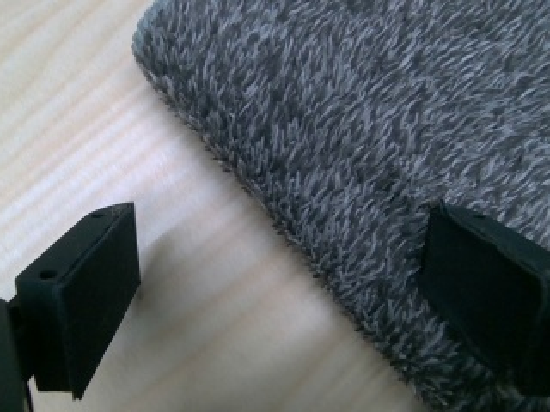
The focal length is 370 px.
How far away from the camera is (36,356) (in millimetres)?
60

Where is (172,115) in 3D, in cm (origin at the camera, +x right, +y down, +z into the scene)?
(-3.3, -2.9, 11.8)

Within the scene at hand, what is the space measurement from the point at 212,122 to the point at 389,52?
55 millimetres

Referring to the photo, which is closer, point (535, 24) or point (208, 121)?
point (208, 121)

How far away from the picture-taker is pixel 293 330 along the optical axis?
10.2 centimetres

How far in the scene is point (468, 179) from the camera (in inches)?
3.98

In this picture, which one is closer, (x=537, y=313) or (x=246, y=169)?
(x=537, y=313)

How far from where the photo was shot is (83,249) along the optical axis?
0.222 ft

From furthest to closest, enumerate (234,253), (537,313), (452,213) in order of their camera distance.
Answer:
(234,253), (452,213), (537,313)

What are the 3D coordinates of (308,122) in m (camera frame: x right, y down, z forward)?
(0.008, -0.022, 0.097)

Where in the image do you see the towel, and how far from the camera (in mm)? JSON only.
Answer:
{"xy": [415, 129], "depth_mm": 103}

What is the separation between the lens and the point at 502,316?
7.2cm

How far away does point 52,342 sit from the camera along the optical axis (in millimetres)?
60

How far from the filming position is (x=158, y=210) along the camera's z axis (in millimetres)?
109

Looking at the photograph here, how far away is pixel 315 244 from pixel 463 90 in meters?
0.062

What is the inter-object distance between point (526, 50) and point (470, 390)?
96mm

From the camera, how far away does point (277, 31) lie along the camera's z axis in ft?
0.331

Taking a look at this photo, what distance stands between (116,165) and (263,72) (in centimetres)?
5.4
